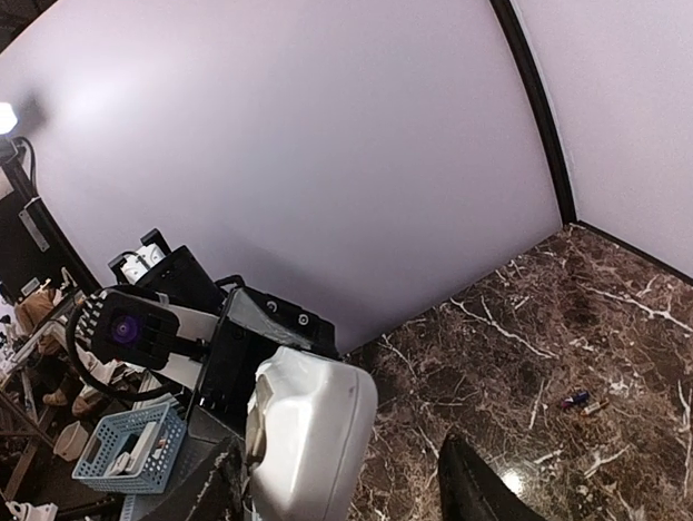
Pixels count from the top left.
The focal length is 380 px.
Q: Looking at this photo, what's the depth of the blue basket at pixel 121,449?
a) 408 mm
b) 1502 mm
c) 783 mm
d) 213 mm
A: c)
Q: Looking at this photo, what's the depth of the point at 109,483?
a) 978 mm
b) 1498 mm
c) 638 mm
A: c)
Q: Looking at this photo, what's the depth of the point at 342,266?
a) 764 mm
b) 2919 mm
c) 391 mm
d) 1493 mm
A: a)
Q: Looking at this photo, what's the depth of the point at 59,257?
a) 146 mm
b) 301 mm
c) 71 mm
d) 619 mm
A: d)
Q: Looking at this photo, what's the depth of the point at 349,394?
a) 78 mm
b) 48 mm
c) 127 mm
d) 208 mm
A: a)
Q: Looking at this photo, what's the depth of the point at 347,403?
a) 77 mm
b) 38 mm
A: a)
